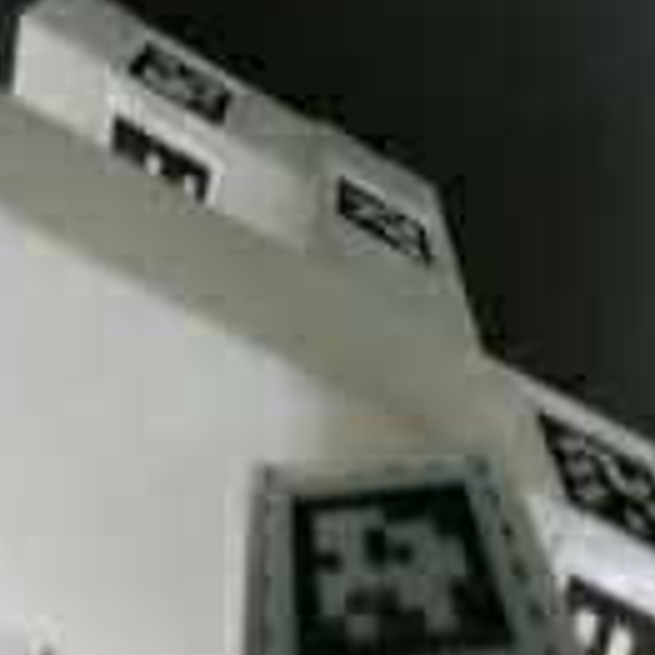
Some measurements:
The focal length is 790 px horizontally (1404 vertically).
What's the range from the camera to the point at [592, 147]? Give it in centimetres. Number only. 19.1
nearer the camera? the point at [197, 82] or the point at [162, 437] point at [162, 437]
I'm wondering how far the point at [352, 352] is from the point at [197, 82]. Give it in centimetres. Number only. 8.0
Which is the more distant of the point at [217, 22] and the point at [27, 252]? point at [217, 22]
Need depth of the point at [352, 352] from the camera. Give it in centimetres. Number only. 10.7
